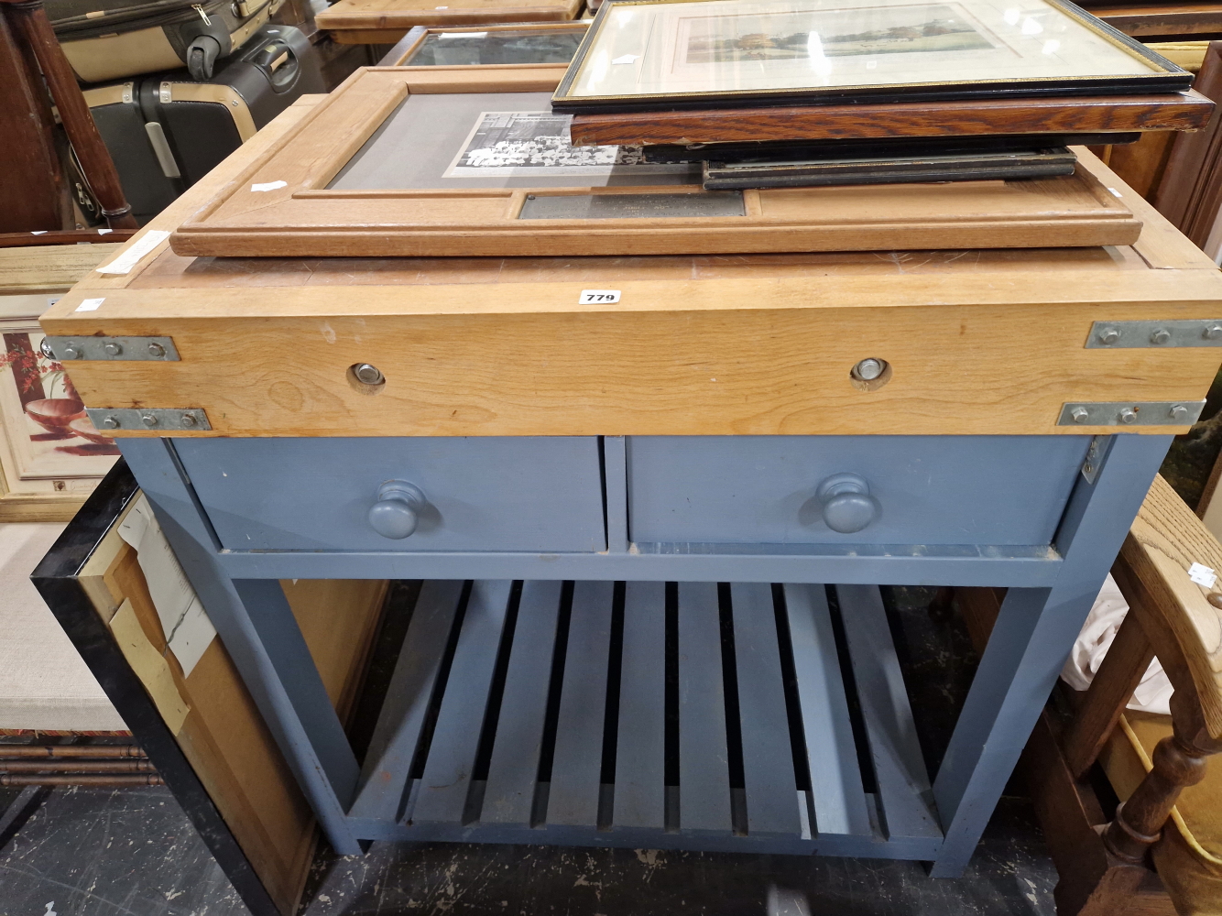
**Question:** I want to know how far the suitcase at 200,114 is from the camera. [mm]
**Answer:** about 1877 mm

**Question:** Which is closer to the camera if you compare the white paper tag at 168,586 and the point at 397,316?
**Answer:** the point at 397,316

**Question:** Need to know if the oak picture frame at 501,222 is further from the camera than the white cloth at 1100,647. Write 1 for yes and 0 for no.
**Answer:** 0

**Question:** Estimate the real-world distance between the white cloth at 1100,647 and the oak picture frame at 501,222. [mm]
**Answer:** about 734 mm

